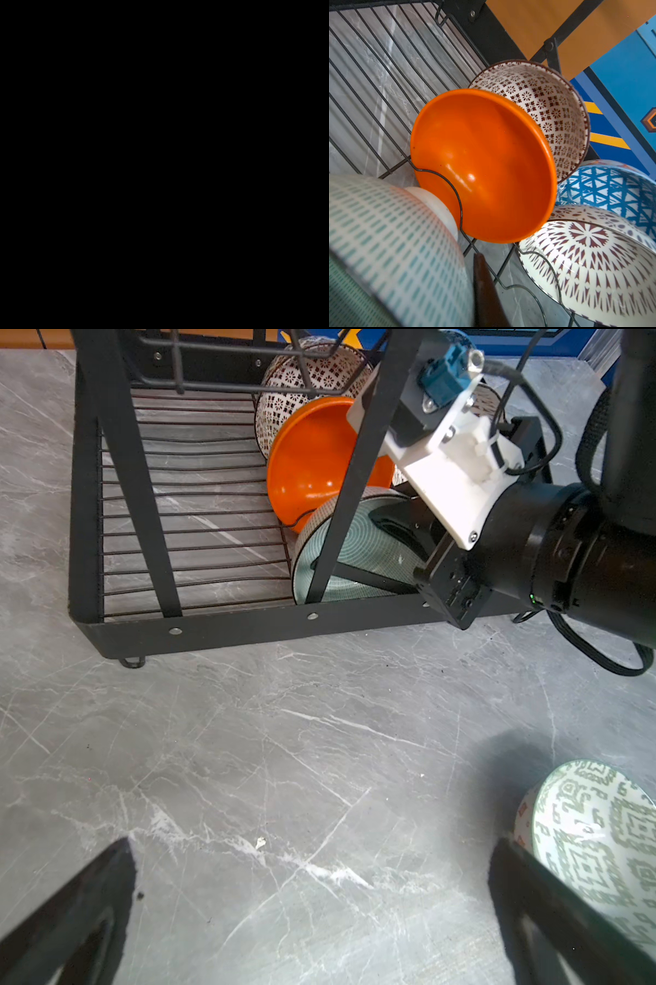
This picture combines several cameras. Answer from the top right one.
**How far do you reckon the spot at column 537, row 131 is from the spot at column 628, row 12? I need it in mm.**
That's roughly 293 millimetres.

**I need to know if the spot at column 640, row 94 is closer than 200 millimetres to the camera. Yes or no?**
no

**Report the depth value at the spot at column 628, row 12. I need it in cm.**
27.5 centimetres.

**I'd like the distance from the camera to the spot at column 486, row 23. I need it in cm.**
I'd estimate 22.4 centimetres.

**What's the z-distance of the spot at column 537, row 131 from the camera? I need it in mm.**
104 millimetres from the camera.

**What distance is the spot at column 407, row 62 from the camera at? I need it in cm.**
The camera is 20.3 centimetres from the spot at column 407, row 62.

